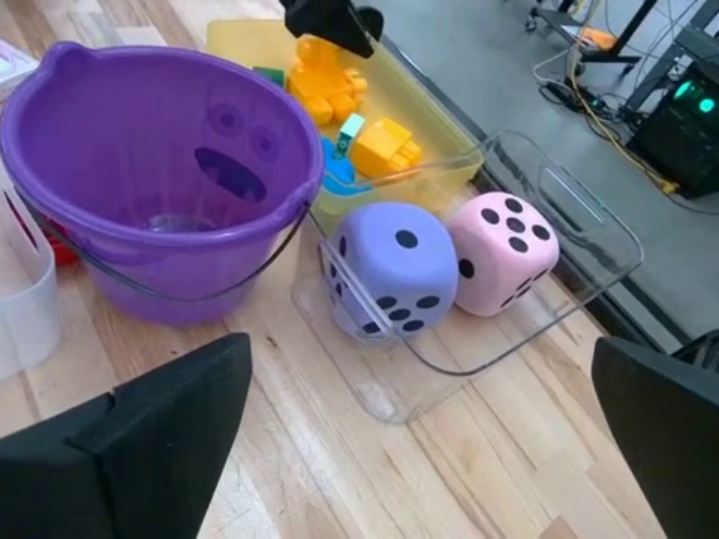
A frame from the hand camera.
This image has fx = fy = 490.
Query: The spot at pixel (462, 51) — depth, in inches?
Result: 110.5
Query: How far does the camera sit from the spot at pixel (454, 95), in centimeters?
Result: 247.0
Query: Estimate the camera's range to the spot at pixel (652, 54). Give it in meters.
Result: 3.019
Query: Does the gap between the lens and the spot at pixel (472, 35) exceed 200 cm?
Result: yes
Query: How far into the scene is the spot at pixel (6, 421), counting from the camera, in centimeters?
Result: 28.7
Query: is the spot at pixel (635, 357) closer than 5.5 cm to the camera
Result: no
